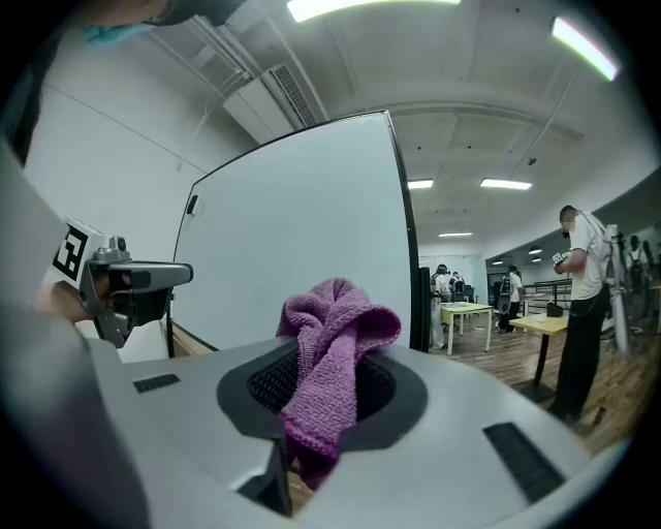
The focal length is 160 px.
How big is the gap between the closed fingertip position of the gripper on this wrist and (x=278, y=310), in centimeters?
35.8

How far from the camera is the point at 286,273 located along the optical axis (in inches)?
17.19

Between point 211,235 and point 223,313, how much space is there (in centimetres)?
35.3

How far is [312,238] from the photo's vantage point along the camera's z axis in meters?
0.43

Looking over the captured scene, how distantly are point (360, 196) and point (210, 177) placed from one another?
2.936 feet

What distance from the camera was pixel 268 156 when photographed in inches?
22.17

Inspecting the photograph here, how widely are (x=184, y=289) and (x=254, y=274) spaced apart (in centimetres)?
53.4

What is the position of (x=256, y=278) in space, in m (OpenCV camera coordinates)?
(-0.225, 0.058, 0.472)

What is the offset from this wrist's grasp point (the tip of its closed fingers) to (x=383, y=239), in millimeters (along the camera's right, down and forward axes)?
(142, -104, 256)

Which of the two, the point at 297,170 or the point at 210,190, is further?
the point at 210,190

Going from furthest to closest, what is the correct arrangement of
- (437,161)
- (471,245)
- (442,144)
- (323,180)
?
(471,245)
(437,161)
(442,144)
(323,180)

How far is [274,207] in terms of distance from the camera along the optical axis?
495mm

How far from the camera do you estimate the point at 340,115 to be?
1716 millimetres

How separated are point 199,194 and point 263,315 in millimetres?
837

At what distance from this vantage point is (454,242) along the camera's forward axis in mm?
4449

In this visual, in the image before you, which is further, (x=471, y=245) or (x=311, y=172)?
(x=471, y=245)

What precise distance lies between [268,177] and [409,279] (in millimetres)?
585

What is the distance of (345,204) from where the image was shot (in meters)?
0.41

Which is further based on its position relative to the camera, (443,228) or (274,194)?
(443,228)

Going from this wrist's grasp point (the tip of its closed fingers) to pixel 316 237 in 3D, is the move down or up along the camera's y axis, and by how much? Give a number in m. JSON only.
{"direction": "up", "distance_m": 0.116}

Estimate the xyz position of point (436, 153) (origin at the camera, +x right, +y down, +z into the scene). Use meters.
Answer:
(2.135, -2.094, 2.346)

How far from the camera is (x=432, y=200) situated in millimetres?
4004

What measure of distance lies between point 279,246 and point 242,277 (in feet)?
0.59

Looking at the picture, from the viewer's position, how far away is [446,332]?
8.623 ft

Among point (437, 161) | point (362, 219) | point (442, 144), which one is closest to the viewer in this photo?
point (362, 219)

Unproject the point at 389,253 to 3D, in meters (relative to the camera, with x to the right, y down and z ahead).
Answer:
(0.147, -0.015, 0.352)

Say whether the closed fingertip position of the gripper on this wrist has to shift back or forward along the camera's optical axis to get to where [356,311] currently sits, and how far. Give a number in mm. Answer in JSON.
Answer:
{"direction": "back", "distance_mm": 25}
